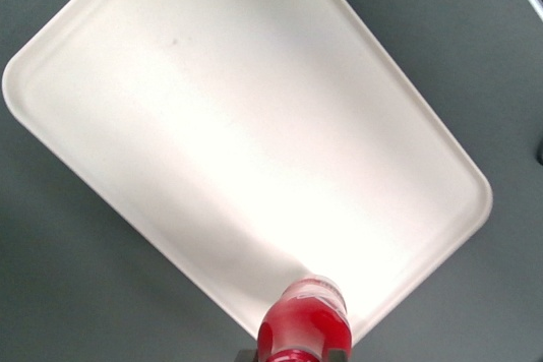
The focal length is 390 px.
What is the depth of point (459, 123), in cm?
36.3
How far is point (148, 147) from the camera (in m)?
0.329
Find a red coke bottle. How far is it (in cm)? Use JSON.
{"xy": [305, 320], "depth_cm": 17.3}
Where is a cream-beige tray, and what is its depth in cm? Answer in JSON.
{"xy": [236, 144], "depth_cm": 33.8}
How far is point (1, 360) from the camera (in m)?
0.344
